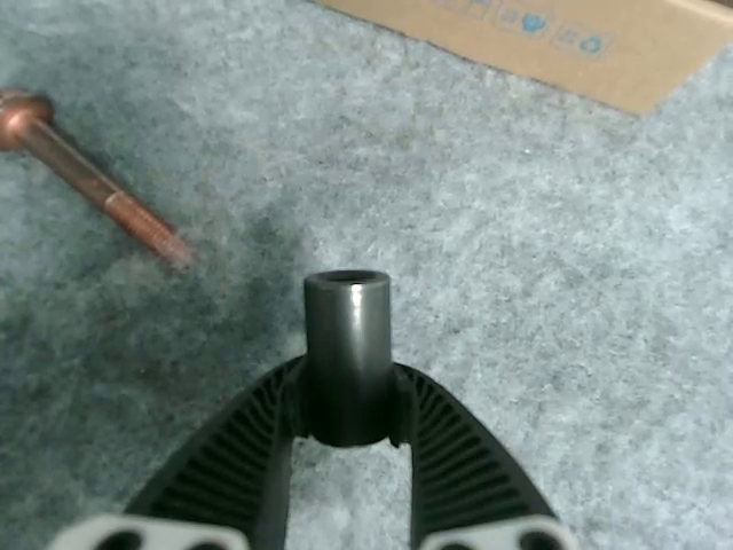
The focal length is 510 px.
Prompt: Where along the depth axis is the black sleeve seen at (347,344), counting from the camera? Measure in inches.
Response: Roughly 4.5 inches.

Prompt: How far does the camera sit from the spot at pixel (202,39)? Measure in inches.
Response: Roughly 7.1 inches.

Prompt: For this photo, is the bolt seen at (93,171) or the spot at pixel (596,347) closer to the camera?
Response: The bolt seen at (93,171).

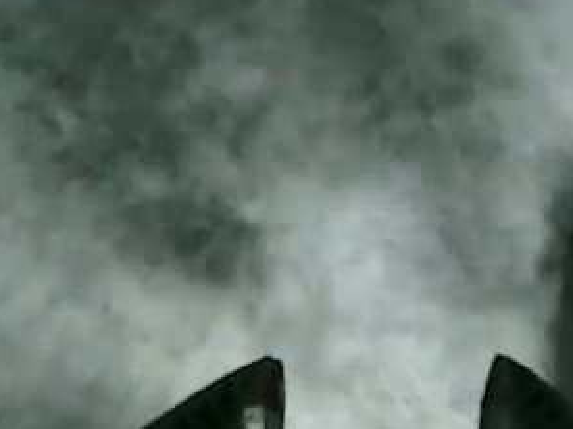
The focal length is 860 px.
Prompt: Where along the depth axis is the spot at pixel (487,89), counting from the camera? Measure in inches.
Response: Roughly 4.8 inches.

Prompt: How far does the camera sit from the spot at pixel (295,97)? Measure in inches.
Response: Roughly 4.8 inches.

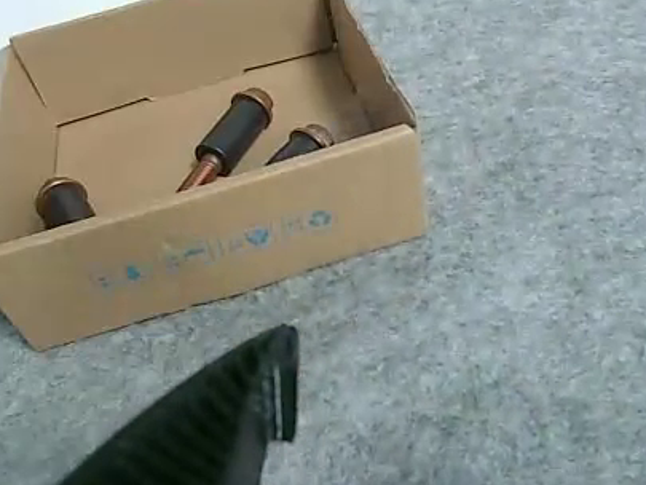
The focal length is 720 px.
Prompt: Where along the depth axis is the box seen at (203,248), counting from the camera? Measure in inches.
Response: Roughly 9.9 inches.

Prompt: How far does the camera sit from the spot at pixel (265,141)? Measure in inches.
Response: Roughly 13.1 inches.

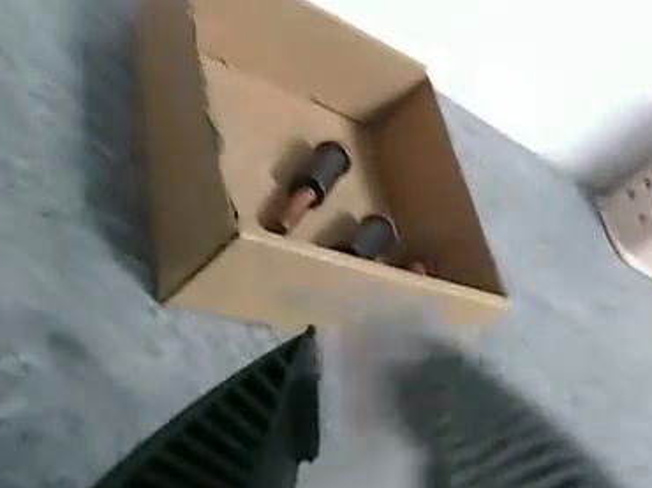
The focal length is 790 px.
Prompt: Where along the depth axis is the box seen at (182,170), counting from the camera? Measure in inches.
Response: Roughly 11.5 inches.

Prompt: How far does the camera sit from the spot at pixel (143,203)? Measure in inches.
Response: Roughly 12.1 inches.

